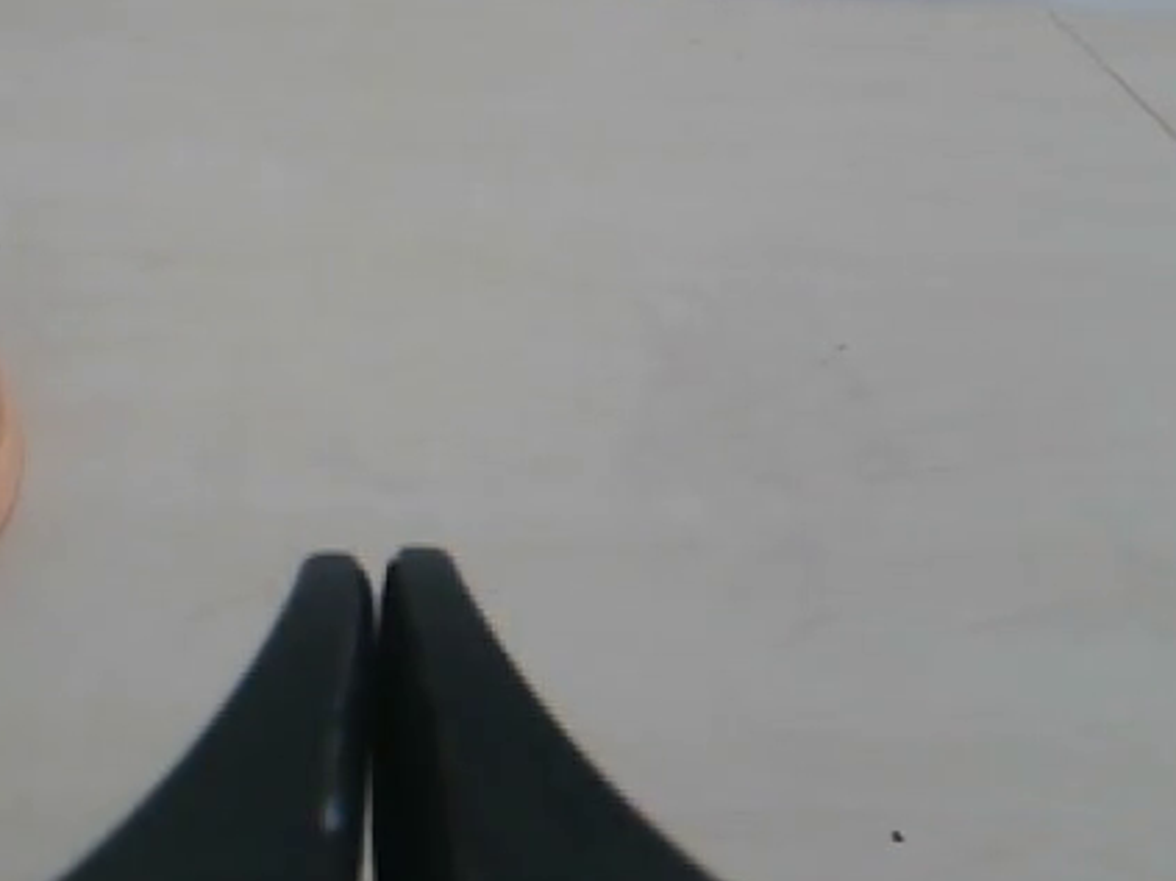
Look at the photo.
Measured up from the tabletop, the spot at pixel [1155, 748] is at 0 millimeters.
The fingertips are 165 millimeters off the tabletop.
